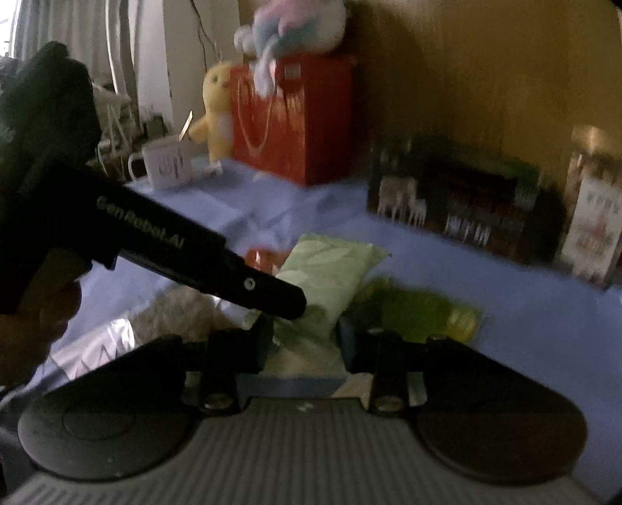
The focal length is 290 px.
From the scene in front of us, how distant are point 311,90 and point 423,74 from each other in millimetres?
159

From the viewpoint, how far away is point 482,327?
16.1 centimetres

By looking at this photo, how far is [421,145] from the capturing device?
1.123ft

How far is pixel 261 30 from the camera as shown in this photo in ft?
1.032

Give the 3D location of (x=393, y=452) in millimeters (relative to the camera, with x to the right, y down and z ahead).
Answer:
(17, 37, 41)

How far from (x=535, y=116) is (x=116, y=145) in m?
0.916

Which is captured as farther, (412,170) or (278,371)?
(412,170)

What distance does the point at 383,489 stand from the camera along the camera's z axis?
3.3 centimetres

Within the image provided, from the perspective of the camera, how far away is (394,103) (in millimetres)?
378

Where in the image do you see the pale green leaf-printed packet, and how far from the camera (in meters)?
[326, 280], 0.142 meters

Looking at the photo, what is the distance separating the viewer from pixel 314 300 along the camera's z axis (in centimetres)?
13.6

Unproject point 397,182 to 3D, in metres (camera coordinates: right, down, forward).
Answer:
(0.098, -0.070, 0.286)

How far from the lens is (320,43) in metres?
0.330

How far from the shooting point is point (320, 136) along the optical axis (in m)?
0.392

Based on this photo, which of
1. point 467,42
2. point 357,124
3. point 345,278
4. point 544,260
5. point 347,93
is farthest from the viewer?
point 357,124

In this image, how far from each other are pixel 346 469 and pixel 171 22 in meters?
0.864

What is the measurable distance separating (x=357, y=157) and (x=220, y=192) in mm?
229

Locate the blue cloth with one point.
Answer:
(447, 264)

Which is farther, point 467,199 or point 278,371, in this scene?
point 467,199
